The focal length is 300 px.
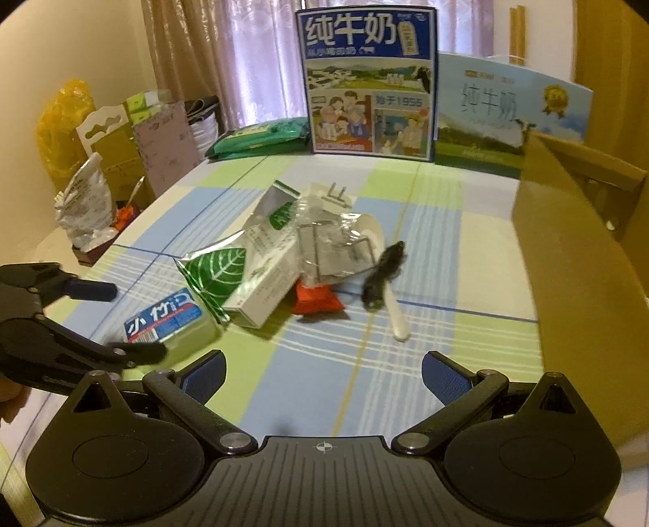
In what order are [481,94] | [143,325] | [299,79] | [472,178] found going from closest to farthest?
1. [143,325]
2. [481,94]
3. [472,178]
4. [299,79]

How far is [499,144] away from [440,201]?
17.4cm

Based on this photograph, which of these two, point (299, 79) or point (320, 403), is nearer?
point (320, 403)

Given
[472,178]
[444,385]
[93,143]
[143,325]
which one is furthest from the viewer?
[93,143]

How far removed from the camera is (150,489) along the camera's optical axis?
0.122ft

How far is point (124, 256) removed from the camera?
14.88 inches

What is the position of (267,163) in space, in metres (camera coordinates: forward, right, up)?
(0.532, -0.105, 0.217)

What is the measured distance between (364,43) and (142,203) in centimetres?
102.4

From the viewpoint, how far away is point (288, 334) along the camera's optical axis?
266 millimetres

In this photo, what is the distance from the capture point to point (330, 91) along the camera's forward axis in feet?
1.46

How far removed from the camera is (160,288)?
12.73 inches

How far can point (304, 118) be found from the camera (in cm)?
56.8

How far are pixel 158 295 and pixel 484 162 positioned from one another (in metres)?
0.53

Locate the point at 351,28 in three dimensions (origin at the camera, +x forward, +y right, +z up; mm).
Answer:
(352, 44, 394)

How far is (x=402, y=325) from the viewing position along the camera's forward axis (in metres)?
0.26

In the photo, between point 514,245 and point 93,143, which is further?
point 93,143

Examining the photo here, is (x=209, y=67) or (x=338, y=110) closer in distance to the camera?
(x=338, y=110)

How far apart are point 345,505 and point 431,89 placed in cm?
51.7

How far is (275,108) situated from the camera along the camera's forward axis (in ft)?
4.56

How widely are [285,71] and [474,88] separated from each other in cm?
120.1

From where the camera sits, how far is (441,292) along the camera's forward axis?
28.1 cm

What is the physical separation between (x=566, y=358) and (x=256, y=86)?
5.423 feet

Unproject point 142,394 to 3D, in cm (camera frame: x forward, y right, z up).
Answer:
(7.3, -5.3, -3.4)
